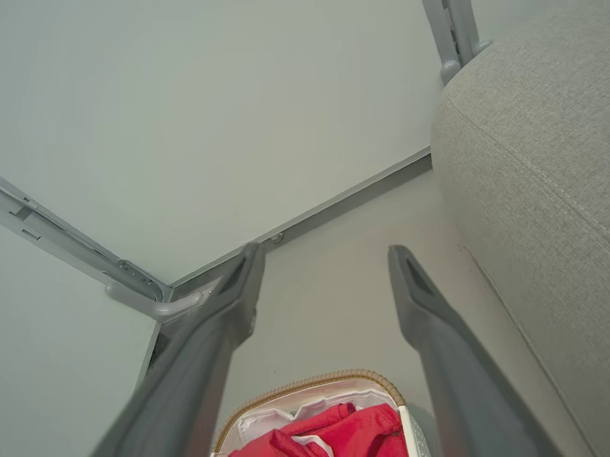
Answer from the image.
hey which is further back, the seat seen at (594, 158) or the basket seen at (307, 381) the basket
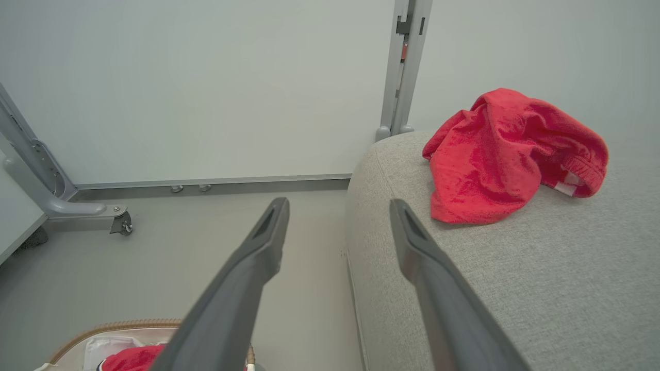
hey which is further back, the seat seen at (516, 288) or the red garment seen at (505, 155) the red garment
